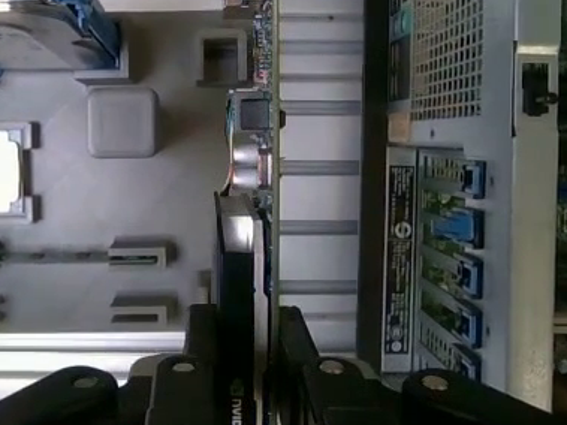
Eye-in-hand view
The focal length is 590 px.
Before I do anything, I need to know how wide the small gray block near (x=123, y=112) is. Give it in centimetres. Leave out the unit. 2.8
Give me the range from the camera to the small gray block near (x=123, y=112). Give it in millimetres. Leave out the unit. 243
